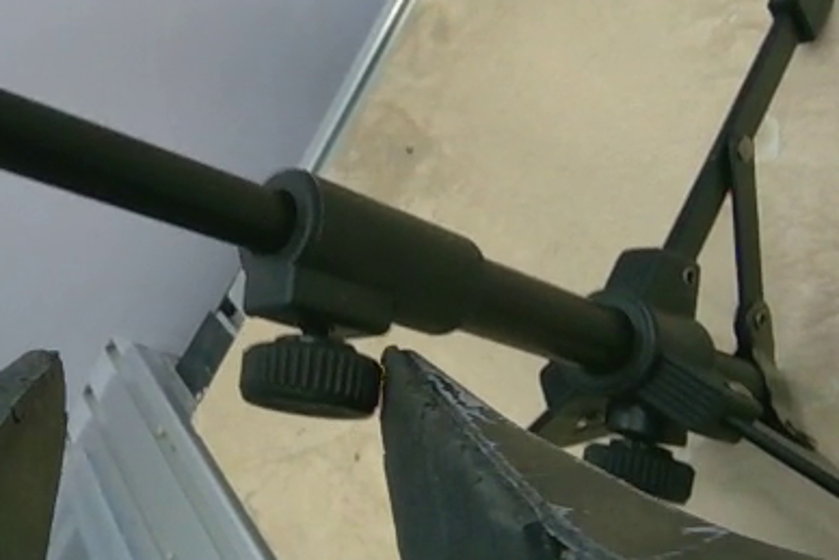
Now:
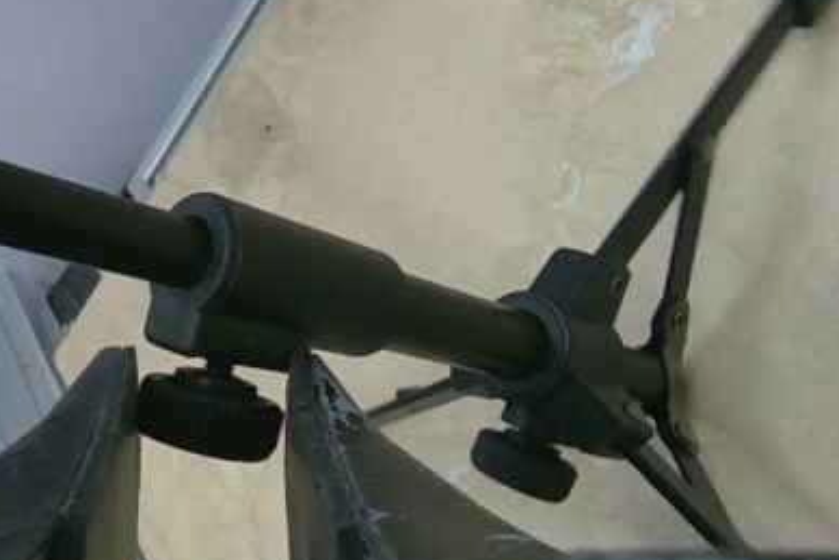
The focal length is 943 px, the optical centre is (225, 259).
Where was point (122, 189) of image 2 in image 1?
hidden
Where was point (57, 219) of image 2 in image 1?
moved
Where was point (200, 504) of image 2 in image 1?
[370, 547]
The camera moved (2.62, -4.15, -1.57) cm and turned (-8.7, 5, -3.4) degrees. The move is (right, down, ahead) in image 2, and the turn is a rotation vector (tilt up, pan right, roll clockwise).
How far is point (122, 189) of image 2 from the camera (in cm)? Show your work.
In image 1: hidden, so can't triangulate
Estimated depth ≈ 47.7 cm
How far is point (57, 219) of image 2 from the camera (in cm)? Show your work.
In image 1: it moved, so can't triangulate
Estimated depth ≈ 11.9 cm
